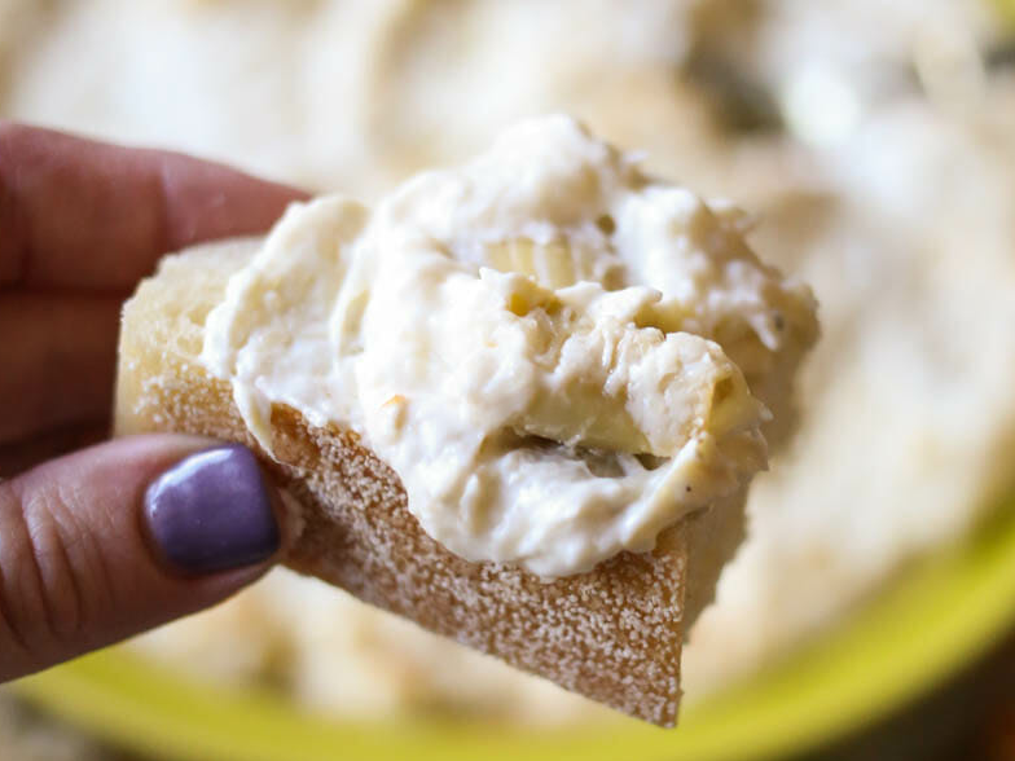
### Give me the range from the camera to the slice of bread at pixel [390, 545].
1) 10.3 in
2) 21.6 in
1) 10.3 in

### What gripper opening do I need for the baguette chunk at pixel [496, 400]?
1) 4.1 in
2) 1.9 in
2) 1.9 in

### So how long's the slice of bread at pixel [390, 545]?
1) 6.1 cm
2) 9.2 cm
1) 6.1 cm

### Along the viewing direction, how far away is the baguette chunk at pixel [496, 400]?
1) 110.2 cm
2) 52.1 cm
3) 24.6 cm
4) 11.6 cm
3) 24.6 cm

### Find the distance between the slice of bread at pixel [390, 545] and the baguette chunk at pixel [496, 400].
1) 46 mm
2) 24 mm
2) 24 mm

